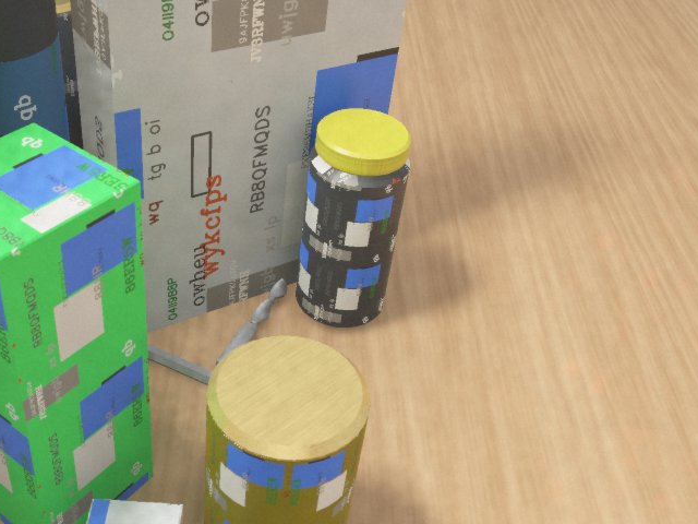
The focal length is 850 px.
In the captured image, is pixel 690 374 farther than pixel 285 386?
Yes

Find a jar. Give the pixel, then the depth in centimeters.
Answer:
[351, 215], 51.1 centimeters

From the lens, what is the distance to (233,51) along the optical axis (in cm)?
46.0

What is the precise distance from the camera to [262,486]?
1.214 ft

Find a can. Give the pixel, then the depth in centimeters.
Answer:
(284, 433), 36.2 centimeters

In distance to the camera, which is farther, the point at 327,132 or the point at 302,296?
the point at 302,296

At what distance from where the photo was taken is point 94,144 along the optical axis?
0.48 meters

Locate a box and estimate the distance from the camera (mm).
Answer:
(35, 321), 327 mm

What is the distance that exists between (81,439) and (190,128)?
181 mm

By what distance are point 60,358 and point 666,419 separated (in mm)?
381

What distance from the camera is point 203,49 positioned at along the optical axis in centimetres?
44.8

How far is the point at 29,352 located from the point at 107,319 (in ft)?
0.14

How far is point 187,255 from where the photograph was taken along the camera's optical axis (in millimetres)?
530

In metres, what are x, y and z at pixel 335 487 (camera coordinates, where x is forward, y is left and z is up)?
(0.384, 0.006, -0.101)

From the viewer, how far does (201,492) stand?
18.22 inches

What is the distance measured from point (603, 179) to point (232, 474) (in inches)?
19.90

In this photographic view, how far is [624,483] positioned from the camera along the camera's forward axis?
1.657ft

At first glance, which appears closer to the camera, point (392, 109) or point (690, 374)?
point (690, 374)

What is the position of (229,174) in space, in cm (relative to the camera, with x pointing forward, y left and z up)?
(51.0, 7.2, 5.3)

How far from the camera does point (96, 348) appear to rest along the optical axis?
1.210 ft
